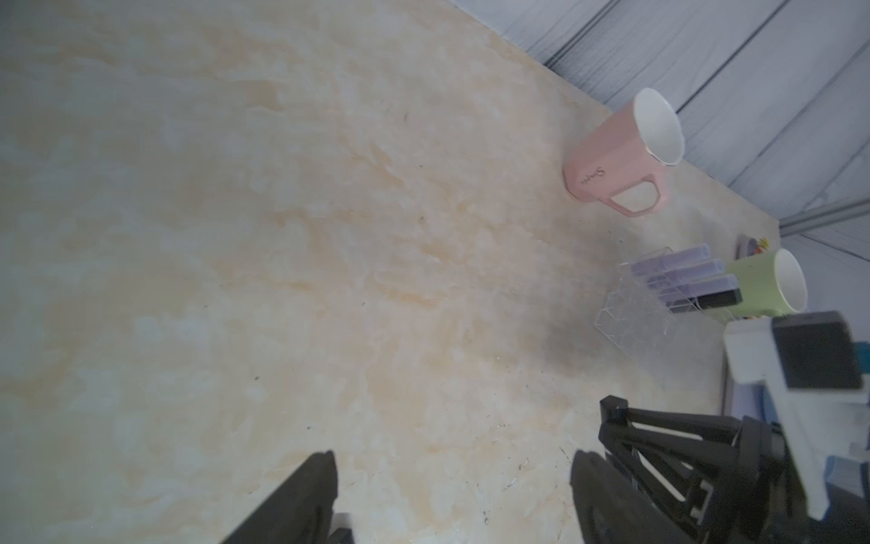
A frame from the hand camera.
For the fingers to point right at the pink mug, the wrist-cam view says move up.
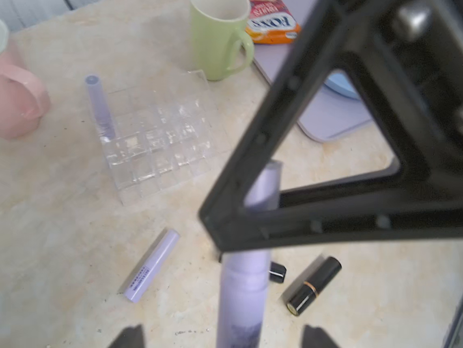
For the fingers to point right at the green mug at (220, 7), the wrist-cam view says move up.
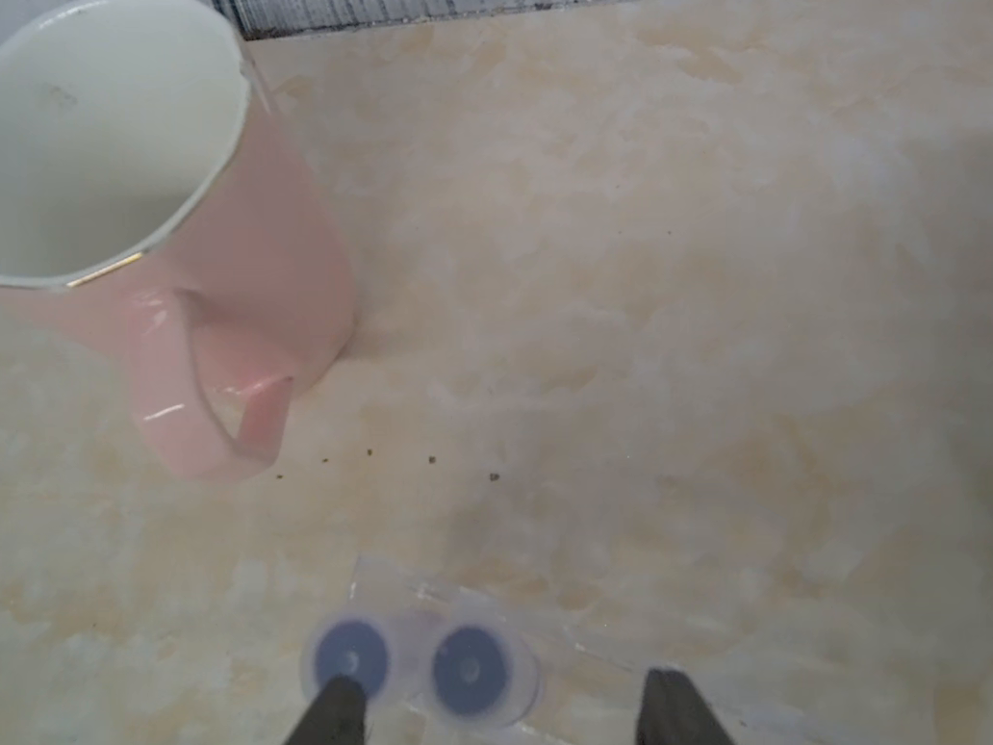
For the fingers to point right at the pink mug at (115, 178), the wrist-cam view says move up.
